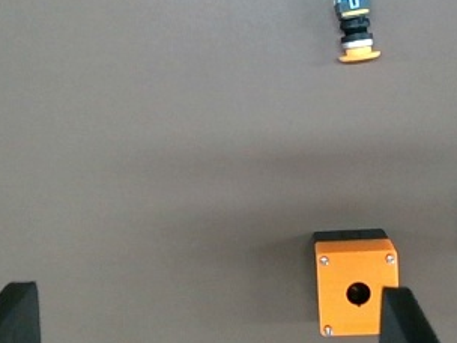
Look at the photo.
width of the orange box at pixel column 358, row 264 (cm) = 7.1
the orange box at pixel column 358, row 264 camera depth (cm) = 52.1
